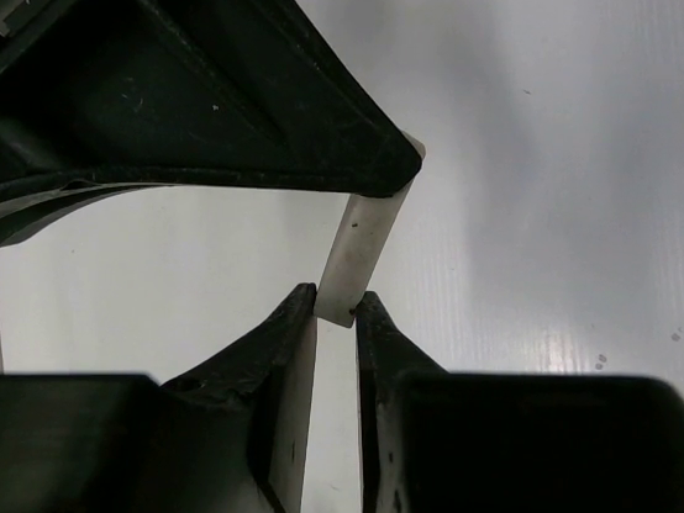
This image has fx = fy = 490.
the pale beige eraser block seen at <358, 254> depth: 5.2 in
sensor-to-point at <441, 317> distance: 12.4 in
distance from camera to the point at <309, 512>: 14.8 in
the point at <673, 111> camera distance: 9.8 in
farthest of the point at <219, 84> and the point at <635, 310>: the point at <635, 310>
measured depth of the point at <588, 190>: 10.7 in
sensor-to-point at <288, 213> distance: 14.4 in
